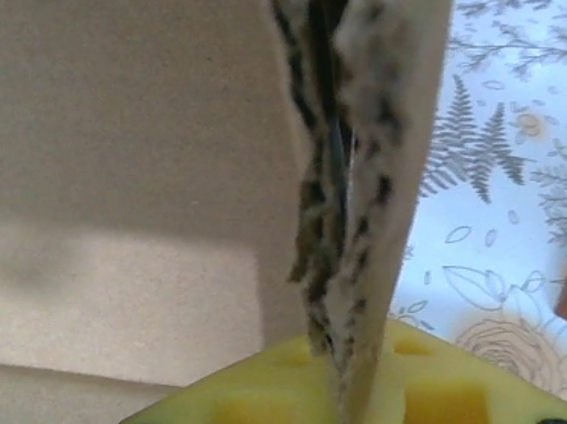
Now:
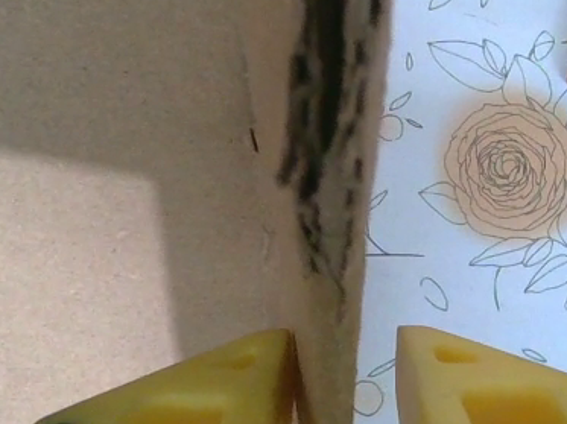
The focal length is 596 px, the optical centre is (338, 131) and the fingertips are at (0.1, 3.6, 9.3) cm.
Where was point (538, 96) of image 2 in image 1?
[530, 320]
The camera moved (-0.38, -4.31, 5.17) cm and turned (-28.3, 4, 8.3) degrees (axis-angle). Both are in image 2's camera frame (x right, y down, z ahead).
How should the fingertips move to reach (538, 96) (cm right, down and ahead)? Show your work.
Same point in image 1: (530, 320)
Lens distortion: small
Corrected for the turn = (530, 320) rotated by (28.3, -4, -8.3) degrees = (484, -7)
Parallax in y = -7 - 96 = -103 px
Pixels from centre = -7 - 131 = -138 px
Depth = (focal length * move down - pixels from centre * move ahead) / parallax = (596 * (-4.31) - (-138) * 5.17) / (-103) = (-2568.76 - (-713.46)) / (-103) = -1855.3 / (-103) = 18.0 cm
Right of the camera = (x - centre x) * depth / focal length = (538 - 338) * 18.0 / 596 = 6.0 cm
Down from the camera = (y - centre y) * depth / focal length = (96 - 131) * 18.0 / 596 = -1.1 cm
From the fingertips = (right, down, depth) - fingertips = (6.0, -1.1, 18.0) - (0.1, 3.6, 9.3) = (5.9, -4.7, 8.7) cm
If I closed now, would that point be between the fingertips? no
